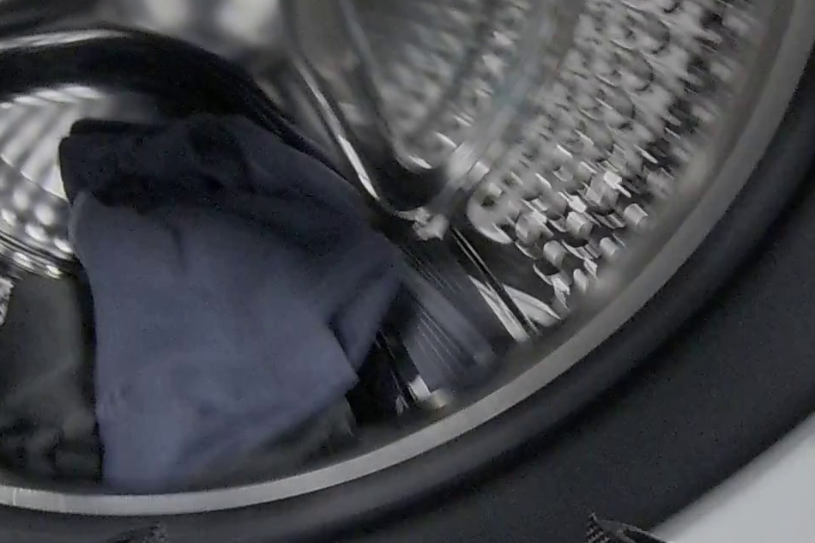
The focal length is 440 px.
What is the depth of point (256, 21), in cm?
22.2
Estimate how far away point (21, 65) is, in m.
0.194
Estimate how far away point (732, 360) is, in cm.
11.2
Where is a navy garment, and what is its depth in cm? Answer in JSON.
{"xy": [244, 282], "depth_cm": 16.4}
